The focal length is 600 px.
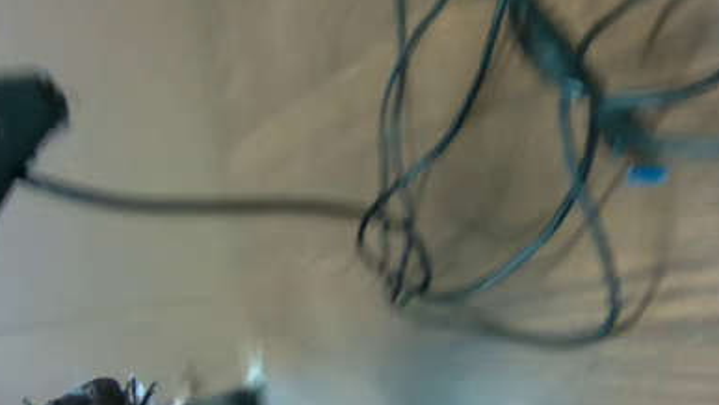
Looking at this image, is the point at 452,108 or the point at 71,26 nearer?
the point at 452,108

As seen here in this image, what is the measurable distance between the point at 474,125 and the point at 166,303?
28.29 inches

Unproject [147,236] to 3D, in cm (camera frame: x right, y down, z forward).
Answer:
(-31.0, 5.1, 95.0)

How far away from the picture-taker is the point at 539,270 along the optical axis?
0.318 metres

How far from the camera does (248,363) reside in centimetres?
99.3

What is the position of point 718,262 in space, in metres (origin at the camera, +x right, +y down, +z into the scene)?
(0.139, 0.024, 0.217)

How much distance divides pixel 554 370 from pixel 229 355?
0.746 metres

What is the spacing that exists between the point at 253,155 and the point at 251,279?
0.206 m

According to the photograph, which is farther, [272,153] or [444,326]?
[272,153]

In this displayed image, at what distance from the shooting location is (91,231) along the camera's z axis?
0.922 m

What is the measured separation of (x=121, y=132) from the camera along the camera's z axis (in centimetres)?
95.1

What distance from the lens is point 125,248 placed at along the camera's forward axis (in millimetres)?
937

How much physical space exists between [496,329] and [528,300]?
0.131 ft

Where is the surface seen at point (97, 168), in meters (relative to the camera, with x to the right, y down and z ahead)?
(-0.375, -0.050, 0.934)

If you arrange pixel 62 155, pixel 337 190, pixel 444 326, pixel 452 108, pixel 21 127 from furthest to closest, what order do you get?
pixel 62 155, pixel 337 190, pixel 444 326, pixel 452 108, pixel 21 127

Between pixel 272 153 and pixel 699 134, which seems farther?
pixel 272 153

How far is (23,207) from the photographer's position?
0.892 metres

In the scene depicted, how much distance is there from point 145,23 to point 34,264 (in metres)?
0.388

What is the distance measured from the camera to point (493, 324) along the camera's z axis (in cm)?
36.5

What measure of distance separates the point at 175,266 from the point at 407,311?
580mm

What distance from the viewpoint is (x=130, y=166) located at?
3.120 feet

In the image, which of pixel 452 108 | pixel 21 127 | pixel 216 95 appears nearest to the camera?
pixel 21 127

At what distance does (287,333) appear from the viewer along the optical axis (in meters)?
0.800
